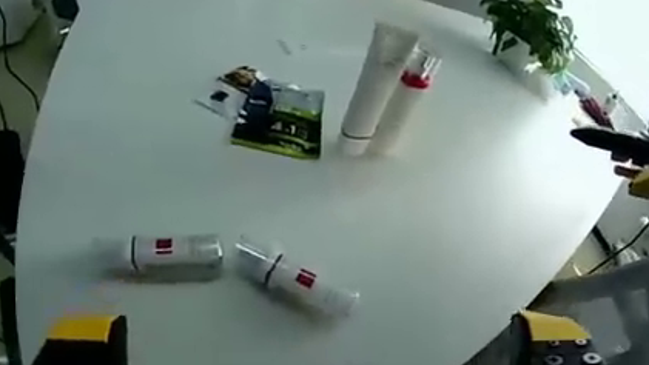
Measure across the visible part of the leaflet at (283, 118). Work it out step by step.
Physical size ≈ 11.8 cm
Edge pixels: (240, 109), (321, 127)
Size in pixels = √((321 − 240)² + (127 − 109)²) = 83 px
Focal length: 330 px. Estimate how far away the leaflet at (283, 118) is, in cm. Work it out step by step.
Distance from the camera = focal length × physical size ÷ size in pixels = 330 × 11.8 ÷ 83 = 46.9 cm
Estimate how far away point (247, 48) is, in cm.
56.9
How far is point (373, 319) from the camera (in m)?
0.29
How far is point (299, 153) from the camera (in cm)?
41.4
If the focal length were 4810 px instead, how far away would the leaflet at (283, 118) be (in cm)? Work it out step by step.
Distance from the camera = focal length × physical size ÷ size in pixels = 4810 × 11.8 ÷ 83 = 683.8 cm
